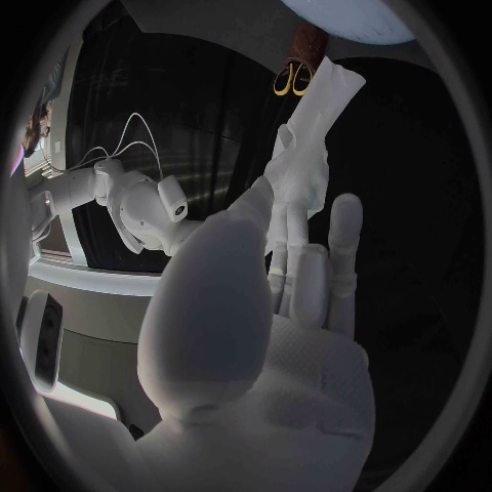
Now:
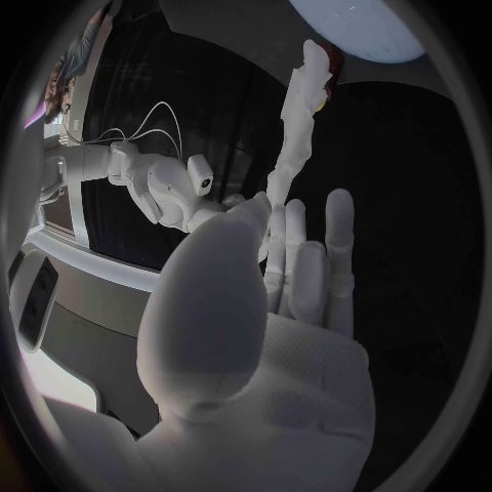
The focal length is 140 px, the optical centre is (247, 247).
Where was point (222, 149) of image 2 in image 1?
[209, 140]
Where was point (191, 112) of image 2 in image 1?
[172, 108]
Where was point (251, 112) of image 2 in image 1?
[234, 98]
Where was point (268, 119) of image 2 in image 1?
[252, 102]
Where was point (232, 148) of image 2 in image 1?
[218, 137]
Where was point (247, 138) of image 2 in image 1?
[233, 125]
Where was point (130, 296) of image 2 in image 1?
[134, 304]
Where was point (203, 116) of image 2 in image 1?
[185, 110]
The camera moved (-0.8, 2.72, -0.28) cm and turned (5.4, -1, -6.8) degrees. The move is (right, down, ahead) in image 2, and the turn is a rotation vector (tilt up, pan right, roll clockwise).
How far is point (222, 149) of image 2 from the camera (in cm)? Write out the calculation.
In image 1: (209, 140)
Lens distortion: too large to triangulate
Depth by eye: about 97.2 cm
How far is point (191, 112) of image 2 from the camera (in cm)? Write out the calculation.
In image 1: (172, 108)
Lens distortion: too large to triangulate
Depth by eye: about 76.8 cm
